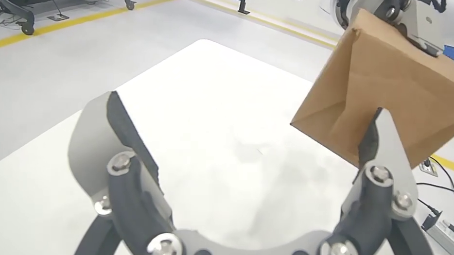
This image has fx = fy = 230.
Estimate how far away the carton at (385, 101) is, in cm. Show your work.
True size ~ 7.9 cm
Endpoints: (324, 65), (449, 140)
Apparent size = sqrt((449 - 324)**2 + (140 - 65)**2) = 146 px
Depth = focal length * true size / apparent size = 230 * 7.9 / 146 = 12.4 cm
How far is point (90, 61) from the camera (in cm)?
147.0
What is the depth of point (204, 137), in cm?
40.3
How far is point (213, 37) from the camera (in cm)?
224.8
